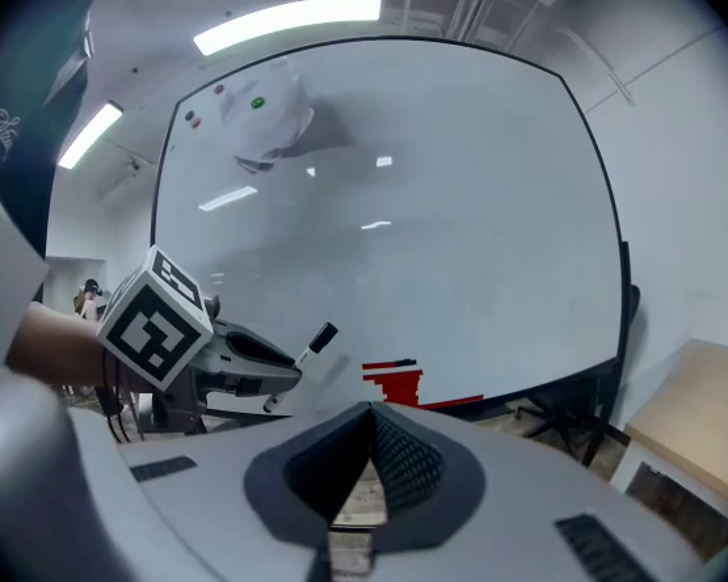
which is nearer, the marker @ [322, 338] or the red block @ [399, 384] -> the marker
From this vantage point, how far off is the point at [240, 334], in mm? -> approximately 203 mm
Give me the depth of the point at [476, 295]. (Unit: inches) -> approximately 12.6 in
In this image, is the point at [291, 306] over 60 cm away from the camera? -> no
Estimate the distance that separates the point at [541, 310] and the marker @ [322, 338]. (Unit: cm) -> approximately 40.8 cm
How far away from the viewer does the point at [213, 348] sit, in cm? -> approximately 14.7 cm
